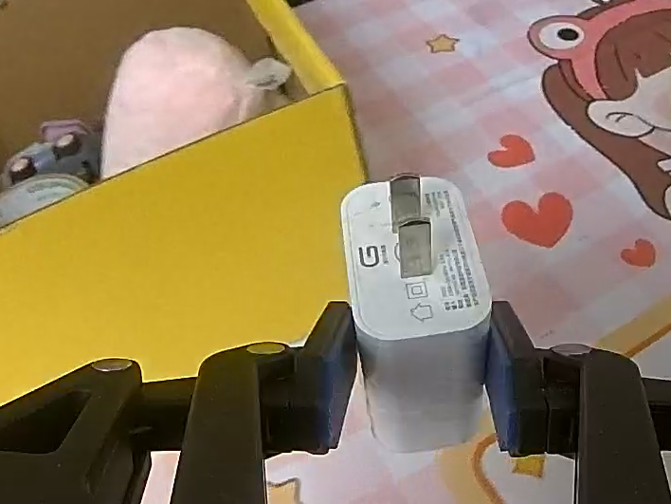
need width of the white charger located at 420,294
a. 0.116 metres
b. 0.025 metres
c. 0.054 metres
b.
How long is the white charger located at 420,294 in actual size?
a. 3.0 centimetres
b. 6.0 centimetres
b.
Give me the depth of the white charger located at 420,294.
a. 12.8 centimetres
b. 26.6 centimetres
a.
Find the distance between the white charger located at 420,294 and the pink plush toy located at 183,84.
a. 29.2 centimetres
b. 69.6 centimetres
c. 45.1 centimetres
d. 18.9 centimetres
d.
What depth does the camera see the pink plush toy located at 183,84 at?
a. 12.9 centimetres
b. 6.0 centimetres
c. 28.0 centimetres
c.
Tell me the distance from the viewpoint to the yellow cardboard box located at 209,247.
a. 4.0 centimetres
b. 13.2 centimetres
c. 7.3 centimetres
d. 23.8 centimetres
d.
